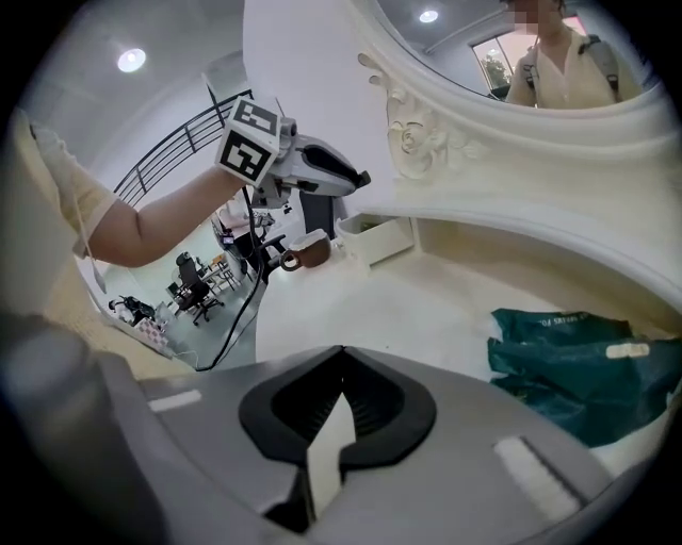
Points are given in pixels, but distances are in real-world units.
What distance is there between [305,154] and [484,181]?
26.6 cm

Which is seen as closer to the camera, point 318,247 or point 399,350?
point 399,350

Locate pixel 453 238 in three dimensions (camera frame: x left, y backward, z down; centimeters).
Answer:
(-20.2, -26.4, -5.6)

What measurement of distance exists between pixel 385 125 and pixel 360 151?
0.572ft

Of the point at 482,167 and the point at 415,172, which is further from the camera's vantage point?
the point at 415,172

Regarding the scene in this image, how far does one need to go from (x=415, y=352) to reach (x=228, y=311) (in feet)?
10.62

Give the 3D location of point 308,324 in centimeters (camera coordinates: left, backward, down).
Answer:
(5.2, -22.3, 8.0)

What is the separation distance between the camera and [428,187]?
0.923 feet

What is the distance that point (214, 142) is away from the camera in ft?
7.44

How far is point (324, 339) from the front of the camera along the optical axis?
189 millimetres

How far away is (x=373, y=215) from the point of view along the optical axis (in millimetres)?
344

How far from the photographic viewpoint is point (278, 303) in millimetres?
302

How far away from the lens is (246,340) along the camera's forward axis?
169.4 cm

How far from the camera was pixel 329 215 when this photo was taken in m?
0.92

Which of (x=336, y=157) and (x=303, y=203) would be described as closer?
(x=336, y=157)

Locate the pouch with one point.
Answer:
[590,368]

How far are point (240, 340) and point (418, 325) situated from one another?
7.418 ft

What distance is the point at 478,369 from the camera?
0.313 feet

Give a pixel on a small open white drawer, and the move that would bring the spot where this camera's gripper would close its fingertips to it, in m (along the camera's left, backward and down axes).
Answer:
(373, 236), offset (-0.053, -0.143, -0.104)
